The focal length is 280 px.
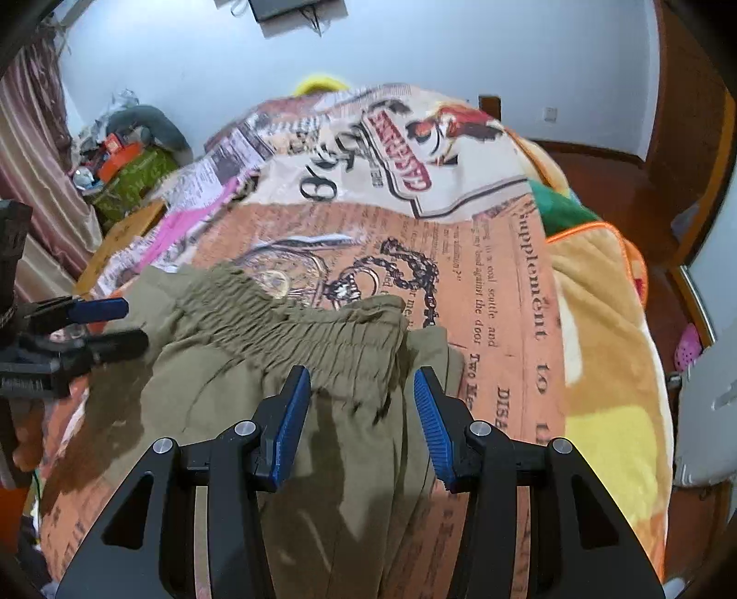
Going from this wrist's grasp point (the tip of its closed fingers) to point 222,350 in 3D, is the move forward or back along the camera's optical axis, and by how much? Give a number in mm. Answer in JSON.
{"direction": "forward", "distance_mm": 26}

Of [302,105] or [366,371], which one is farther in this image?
[302,105]

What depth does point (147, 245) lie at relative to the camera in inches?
18.01

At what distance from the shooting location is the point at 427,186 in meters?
0.329

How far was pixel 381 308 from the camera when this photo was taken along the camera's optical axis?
16.6 centimetres

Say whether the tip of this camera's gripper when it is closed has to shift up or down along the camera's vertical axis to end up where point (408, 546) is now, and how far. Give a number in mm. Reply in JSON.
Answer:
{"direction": "down", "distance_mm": 92}

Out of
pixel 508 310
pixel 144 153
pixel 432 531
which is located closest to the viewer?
pixel 432 531

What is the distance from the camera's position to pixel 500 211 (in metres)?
0.265

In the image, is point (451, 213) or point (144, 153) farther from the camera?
point (144, 153)

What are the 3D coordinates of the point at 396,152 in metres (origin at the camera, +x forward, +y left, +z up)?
(0.401, -0.058, 0.242)

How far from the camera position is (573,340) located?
0.578 feet

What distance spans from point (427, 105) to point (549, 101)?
4.526 ft

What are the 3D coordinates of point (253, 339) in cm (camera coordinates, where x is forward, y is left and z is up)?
(16.0, 6.3, -2.0)

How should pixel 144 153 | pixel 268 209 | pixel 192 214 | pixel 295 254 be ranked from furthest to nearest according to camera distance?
pixel 144 153 → pixel 192 214 → pixel 268 209 → pixel 295 254

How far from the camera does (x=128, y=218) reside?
73.1 cm

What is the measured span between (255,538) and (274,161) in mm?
430

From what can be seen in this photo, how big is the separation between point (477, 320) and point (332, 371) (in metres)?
0.126

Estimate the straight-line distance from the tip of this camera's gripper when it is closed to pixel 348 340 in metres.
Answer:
0.027

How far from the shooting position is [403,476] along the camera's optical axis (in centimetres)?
11.2

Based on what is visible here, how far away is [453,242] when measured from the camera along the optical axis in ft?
0.895

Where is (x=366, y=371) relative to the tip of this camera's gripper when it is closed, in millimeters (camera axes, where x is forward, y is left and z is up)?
(7, -2, 4)

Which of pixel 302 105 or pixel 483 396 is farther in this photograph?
pixel 302 105

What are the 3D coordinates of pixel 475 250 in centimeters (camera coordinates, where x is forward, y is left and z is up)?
(25.9, -11.4, 5.4)

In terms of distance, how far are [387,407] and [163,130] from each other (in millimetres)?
1845

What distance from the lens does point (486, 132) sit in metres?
0.322

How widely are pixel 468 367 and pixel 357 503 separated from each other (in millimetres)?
121

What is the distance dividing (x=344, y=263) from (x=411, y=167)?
19.5 centimetres
